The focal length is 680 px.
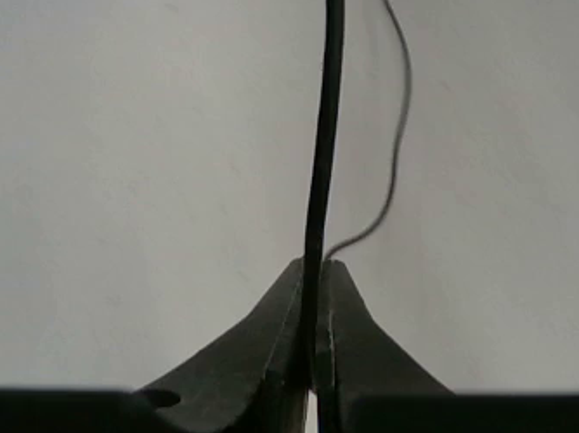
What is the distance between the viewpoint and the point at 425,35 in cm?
41.3

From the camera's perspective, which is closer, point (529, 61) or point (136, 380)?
point (136, 380)

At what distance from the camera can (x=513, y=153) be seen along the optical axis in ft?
1.308

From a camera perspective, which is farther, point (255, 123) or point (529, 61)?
point (529, 61)

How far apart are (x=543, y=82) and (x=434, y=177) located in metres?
0.103

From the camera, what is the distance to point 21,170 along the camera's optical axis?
355mm

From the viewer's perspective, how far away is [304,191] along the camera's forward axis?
373 mm

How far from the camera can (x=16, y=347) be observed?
0.331m

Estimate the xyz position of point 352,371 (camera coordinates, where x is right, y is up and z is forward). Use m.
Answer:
(0.008, -0.019, 0.085)

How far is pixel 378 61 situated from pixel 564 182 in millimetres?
134

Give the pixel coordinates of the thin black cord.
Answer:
(328, 35)

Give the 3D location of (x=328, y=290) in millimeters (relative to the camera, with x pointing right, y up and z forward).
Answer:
(7, -13, 123)

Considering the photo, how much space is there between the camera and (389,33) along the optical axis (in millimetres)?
409

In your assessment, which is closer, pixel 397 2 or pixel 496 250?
pixel 496 250

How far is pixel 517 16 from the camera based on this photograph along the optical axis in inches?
16.82

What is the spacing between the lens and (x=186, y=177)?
0.366 meters

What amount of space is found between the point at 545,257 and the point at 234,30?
0.223 metres

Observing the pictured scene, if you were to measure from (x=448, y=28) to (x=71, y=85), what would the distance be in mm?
225
